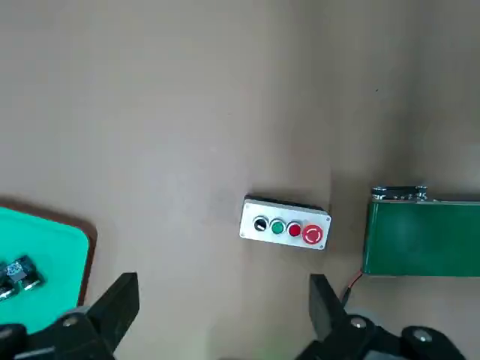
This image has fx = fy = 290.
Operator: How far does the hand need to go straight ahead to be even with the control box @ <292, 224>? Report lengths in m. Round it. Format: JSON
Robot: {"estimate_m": 0.40}
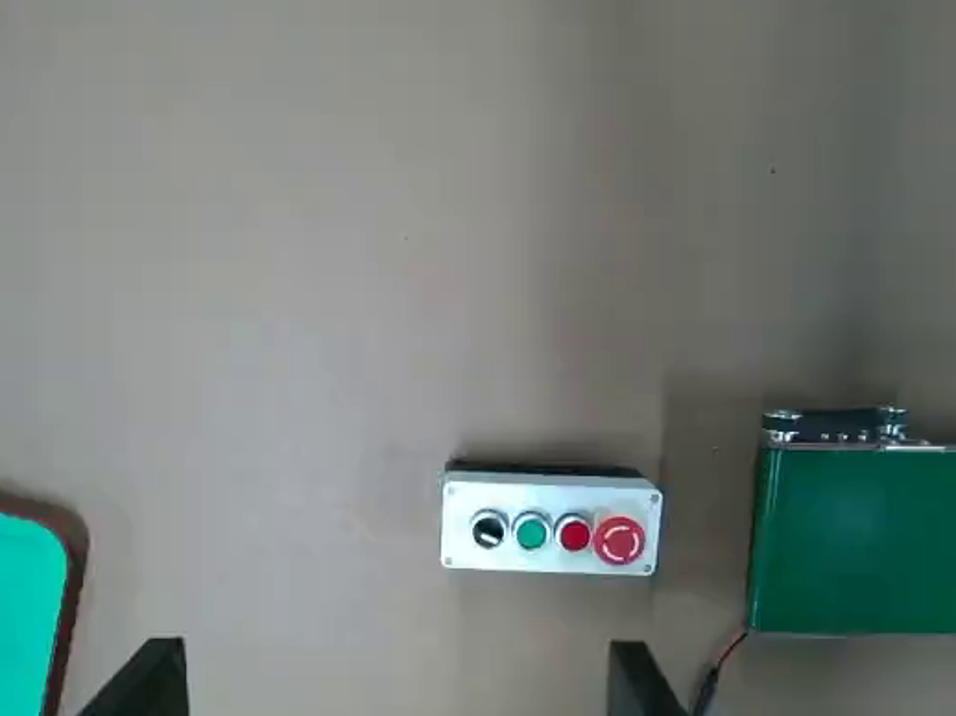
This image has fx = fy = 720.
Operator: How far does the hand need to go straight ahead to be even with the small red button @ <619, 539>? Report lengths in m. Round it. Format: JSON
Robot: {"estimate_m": 0.38}
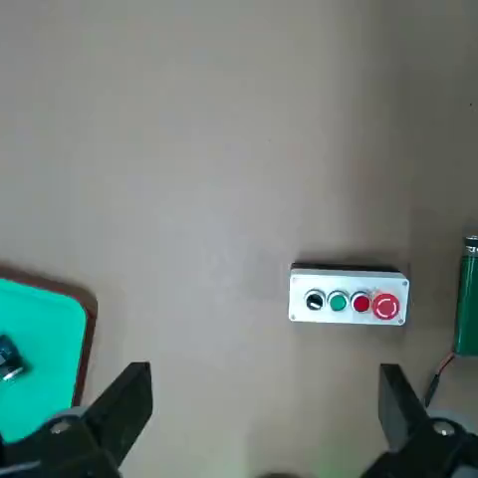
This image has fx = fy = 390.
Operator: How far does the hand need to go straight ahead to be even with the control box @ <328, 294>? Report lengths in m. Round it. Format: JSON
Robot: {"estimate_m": 0.39}
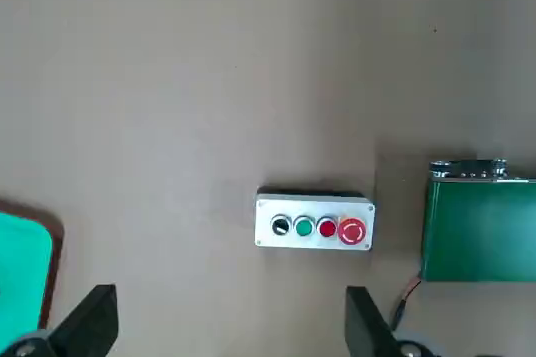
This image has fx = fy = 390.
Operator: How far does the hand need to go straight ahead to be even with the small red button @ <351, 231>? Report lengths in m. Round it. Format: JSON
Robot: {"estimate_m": 0.38}
